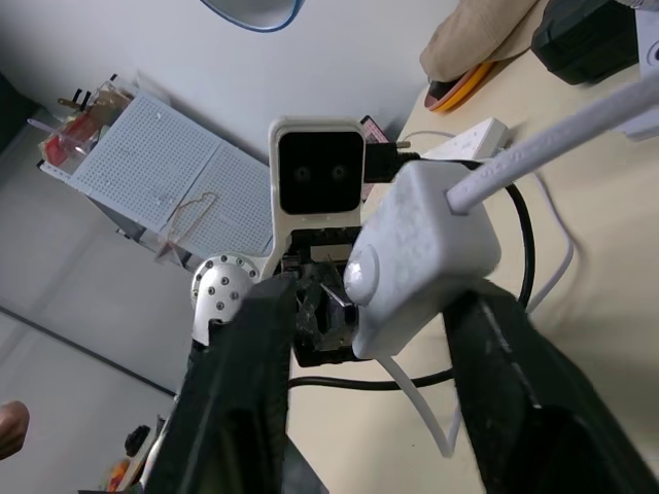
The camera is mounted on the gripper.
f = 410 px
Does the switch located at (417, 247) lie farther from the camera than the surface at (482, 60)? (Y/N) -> N
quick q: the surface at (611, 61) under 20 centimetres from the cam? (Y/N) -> N
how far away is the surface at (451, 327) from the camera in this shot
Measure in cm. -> The camera is 8 centimetres from the surface at (451, 327).
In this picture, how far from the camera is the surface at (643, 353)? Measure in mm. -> That's 205 millimetres.
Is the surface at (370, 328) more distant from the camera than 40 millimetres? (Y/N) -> Y
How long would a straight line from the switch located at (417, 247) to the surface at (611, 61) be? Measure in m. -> roughly 0.37 metres
